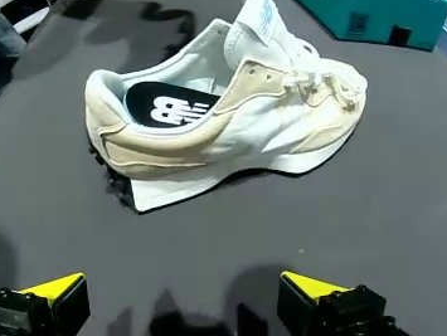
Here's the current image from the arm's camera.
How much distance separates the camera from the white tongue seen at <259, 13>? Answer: about 15.2 centimetres
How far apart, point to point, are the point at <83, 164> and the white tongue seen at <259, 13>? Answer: about 23.0 centimetres
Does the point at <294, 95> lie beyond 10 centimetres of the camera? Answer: yes
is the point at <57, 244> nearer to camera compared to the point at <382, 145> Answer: yes
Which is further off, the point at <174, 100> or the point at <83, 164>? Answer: the point at <83, 164>
